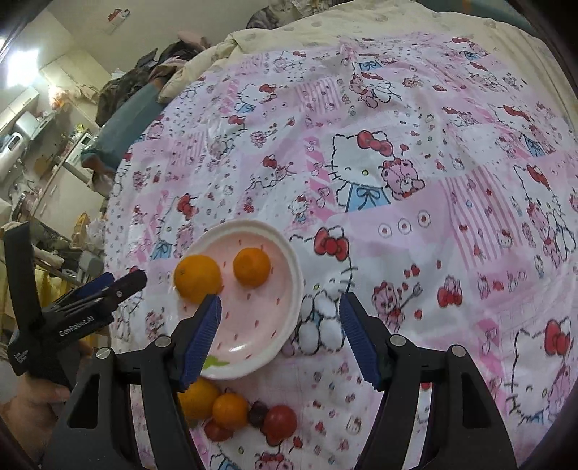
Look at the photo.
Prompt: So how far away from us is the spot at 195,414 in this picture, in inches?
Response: Somewhere near 7.1 inches.

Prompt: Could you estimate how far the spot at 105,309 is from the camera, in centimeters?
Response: 12.4 centimeters, roughly.

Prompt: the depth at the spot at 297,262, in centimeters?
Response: That's 22.7 centimeters.

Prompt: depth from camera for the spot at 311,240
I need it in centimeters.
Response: The depth is 24.9 centimeters.

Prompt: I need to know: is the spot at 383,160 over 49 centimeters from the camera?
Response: no

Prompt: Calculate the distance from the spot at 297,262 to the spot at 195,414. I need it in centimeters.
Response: About 21.0 centimeters apart.

